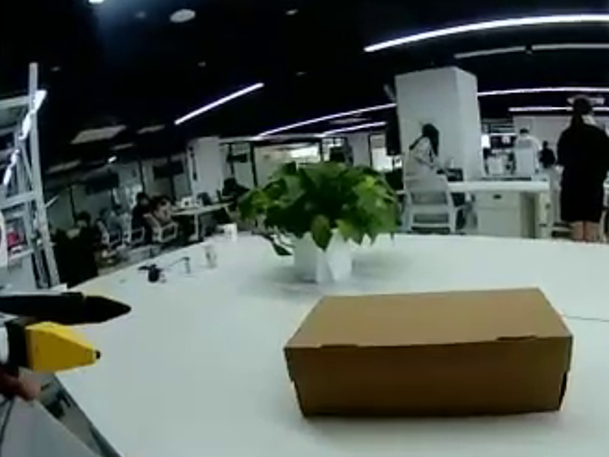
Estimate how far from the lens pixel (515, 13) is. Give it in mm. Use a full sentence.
The depth of pixel (515, 13) is 3247 mm.

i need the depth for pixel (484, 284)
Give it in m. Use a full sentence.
Pixel (484, 284) lies at roughly 0.750 m from the camera.

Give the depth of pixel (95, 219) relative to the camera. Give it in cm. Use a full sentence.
The depth of pixel (95, 219) is 605.9 cm.

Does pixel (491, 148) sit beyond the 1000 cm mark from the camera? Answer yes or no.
No.

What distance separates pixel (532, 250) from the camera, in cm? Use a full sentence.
Measured from the camera, pixel (532, 250) is 94.3 cm away.

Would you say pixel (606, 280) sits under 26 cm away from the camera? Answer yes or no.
No.

